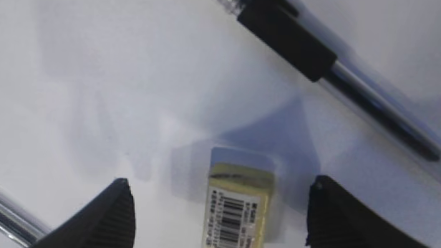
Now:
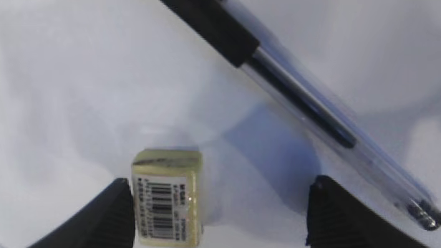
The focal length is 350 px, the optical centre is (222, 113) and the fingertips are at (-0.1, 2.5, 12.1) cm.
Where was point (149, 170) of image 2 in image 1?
[225, 185]
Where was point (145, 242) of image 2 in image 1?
out of view
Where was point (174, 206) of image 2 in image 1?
[243, 223]
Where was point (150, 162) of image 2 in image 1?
[226, 177]
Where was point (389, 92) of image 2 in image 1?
out of view
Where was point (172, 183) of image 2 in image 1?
[245, 200]
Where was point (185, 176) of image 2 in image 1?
[259, 196]
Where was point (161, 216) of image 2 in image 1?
[228, 230]
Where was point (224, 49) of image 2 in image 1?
[301, 65]
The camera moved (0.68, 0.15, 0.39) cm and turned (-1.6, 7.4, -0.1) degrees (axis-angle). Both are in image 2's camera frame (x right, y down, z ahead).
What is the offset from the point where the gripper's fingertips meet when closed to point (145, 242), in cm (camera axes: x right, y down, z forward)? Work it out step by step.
Same point in image 1: out of view, so can't triangulate
Depth ~ 12.7 cm
Right of the camera = (x - centre x) * depth / focal length = (145 - 222) * 12.7 / 350 = -2.8 cm
Down from the camera = (y - centre y) * depth / focal length = (242 - 113) * 12.7 / 350 = 4.7 cm
From the fingertips = (right, down, depth) - fingertips = (-2.8, 4.7, 12.7) - (-0.1, 2.5, 12.1) = (-2.7, 2.2, 0.6) cm
Between the fingers? no
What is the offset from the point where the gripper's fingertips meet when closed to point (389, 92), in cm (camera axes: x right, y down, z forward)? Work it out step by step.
Same point in image 1: out of view, so can't triangulate
Depth ~ 11.0 cm
Right of the camera = (x - centre x) * depth / focal length = (389 - 222) * 11.0 / 350 = 5.2 cm
Down from the camera = (y - centre y) * depth / focal length = (92 - 113) * 11.0 / 350 = -0.7 cm
From the fingertips = (right, down, depth) - fingertips = (5.2, -0.7, 11.0) - (-0.1, 2.5, 12.1) = (5.3, -3.2, -1.1) cm
Between the fingers? no
